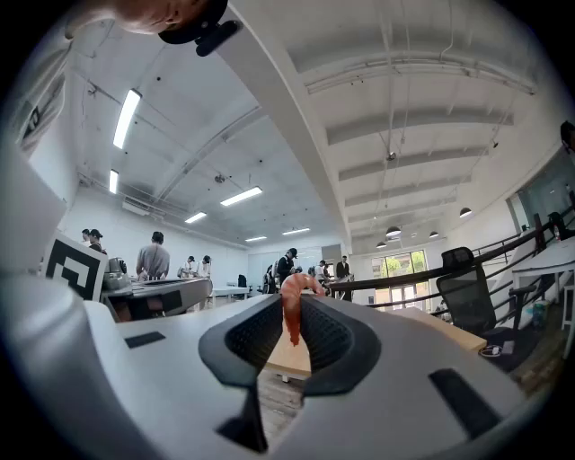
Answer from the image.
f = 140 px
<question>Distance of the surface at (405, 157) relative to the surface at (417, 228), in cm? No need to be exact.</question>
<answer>About 453 cm</answer>
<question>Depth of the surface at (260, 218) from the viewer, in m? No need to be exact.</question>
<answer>About 6.36 m</answer>
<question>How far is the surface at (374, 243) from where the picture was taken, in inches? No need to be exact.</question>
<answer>About 248 in</answer>
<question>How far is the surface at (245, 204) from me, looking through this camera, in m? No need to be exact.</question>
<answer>About 5.08 m</answer>
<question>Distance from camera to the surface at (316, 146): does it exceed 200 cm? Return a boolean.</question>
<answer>False</answer>
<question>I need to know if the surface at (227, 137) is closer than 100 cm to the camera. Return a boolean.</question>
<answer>False</answer>
